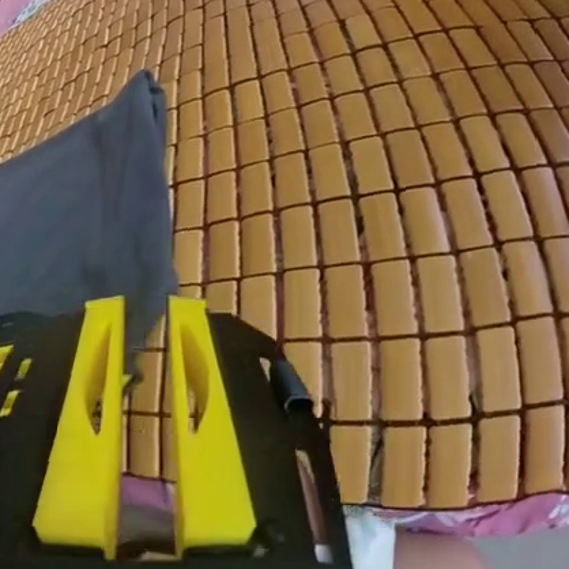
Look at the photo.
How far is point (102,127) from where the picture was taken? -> 32.7 cm
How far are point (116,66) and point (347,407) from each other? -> 46.7 cm
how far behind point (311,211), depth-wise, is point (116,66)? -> 15.9 cm
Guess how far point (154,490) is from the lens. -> 22.4 cm
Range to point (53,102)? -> 43.6 cm
